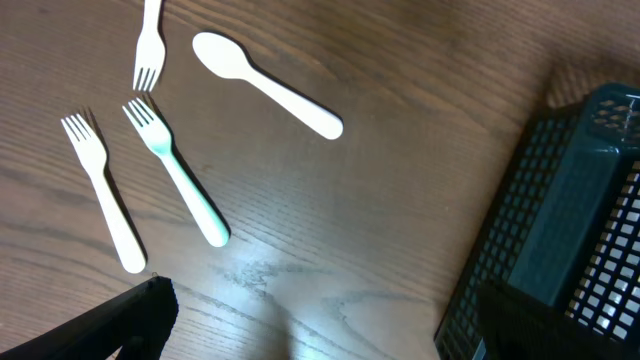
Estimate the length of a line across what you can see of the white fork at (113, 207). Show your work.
True size ≈ 16.5 cm
Edges: (74, 115), (140, 270)
Size in the image = √((140 − 74)² + (270 − 115)²) = 168 px
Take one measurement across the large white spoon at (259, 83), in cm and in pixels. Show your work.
True size ≈ 16.3 cm
Edges: (195, 36), (334, 138)
Size in the image = √((334 − 195)² + (138 − 36)²) = 172 px
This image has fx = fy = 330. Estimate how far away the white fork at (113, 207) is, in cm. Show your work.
Depth = focal length × true size ÷ size in the image = 330 × 16.5 ÷ 168 = 32.4 cm
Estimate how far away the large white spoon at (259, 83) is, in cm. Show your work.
Depth = focal length × true size ÷ size in the image = 330 × 16.3 ÷ 172 = 31.3 cm
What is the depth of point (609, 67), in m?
0.317
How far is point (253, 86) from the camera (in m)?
0.313
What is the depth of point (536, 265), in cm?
32.8
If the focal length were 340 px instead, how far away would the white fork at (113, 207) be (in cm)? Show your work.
Depth = focal length × true size ÷ size in the image = 340 × 16.5 ÷ 168 = 33.4 cm
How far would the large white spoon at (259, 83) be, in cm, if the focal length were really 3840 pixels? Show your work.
Depth = focal length × true size ÷ size in the image = 3840 × 16.3 ÷ 172 = 363.9 cm
